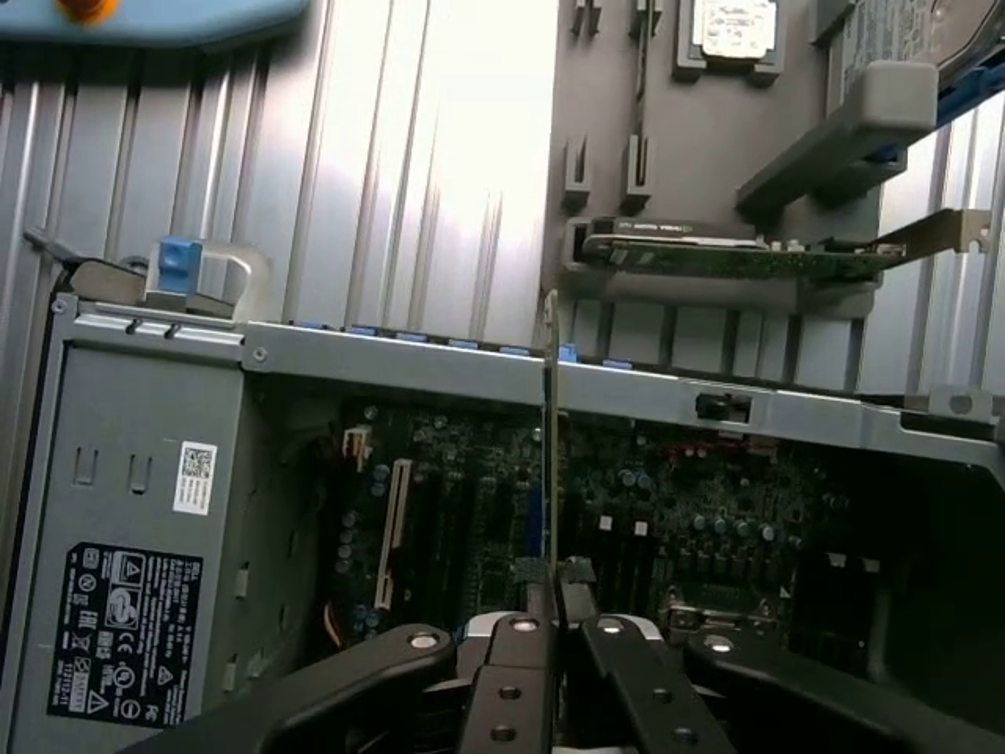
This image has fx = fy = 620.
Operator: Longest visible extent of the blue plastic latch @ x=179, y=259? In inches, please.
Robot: I'd put the blue plastic latch @ x=179, y=259 at 0.8 in.
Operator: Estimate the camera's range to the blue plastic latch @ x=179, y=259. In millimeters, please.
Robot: It's roughly 226 mm from the lens.
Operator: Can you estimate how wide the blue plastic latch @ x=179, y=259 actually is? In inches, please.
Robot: I'd put it at 0.5 in.
